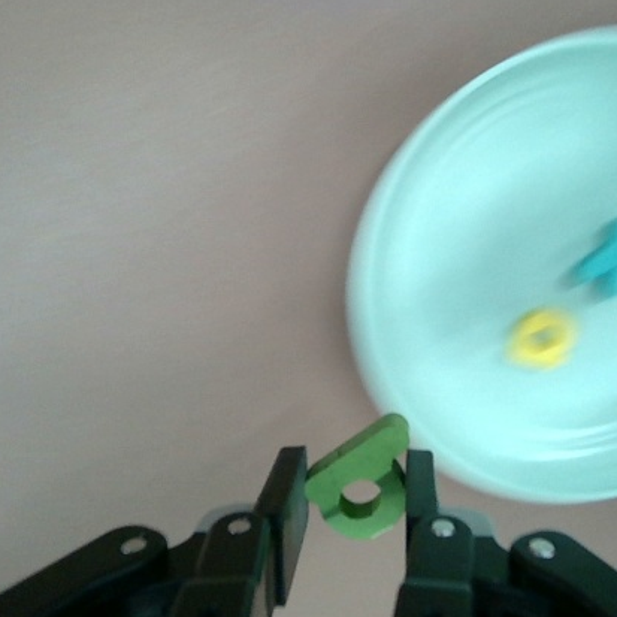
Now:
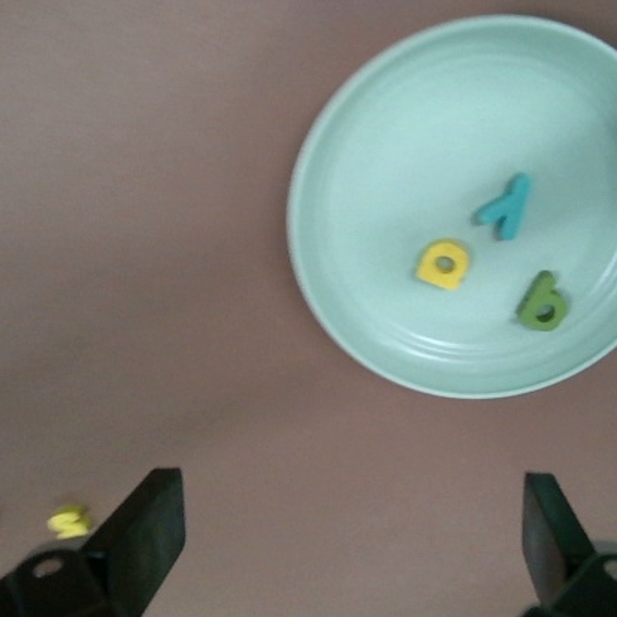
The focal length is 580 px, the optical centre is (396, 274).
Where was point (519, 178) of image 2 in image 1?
[613, 225]
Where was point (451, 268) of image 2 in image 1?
[550, 342]
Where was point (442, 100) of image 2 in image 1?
[512, 150]
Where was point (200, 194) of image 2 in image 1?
[242, 305]
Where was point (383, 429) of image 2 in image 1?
hidden
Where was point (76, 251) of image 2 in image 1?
[104, 396]
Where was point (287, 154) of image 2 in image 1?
[338, 242]
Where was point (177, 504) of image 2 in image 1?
on the gripper
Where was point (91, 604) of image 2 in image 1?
on the gripper
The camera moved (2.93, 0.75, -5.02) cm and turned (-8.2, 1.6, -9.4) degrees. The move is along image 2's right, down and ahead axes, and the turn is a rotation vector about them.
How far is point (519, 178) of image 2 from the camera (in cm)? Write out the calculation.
Same point in image 1: (613, 225)
Lens distortion: small
Without the rotation = (613, 225) rotated by (8.2, -1.6, 9.4) degrees = (610, 177)
Shift in x = 610 - 519 = 91 px
Pixels from centre = 610 - 396 = 214 px
Depth = (focal length * move right - pixels from centre * move ahead) / shift = (580 * 2.93 - 214 * (-5.02)) / 91 = (1699.4 - (-1074.28)) / 91 = 2773.68 / 91 = 30.5 cm
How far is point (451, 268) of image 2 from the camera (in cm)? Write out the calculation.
Same point in image 1: (550, 342)
Lens distortion: small
Without the rotation = (550, 342) rotated by (8.2, -1.6, 9.4) degrees = (525, 281)
Shift in x = 525 - 451 = 74 px
Pixels from centre = 525 - 396 = 129 px
Depth = (focal length * move right - pixels from centre * move ahead) / shift = (580 * 2.93 - 129 * (-5.02)) / 74 = (1699.4 - (-647.58)) / 74 = 2346.98 / 74 = 31.7 cm
